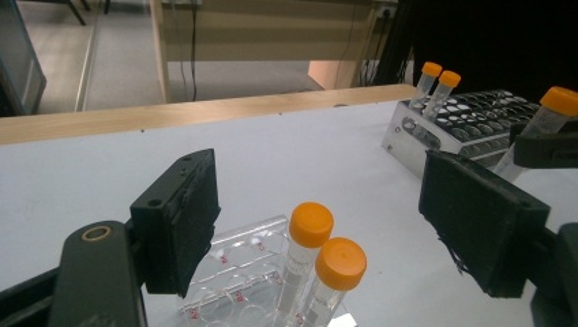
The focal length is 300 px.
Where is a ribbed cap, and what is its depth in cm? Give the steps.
Pixel: (342, 260)
Edge pixels: (329, 287), (352, 241)
Size in pixels = sqrt((352 - 329)^2 + (287 - 241)^2) = 51 px
Actual size ≈ 2.2 cm
Depth = focal length * actual size / size in pixels = 300 * 2.2 / 51 = 12.9 cm
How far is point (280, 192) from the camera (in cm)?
32.8
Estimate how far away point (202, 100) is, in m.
1.913
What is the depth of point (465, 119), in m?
0.371
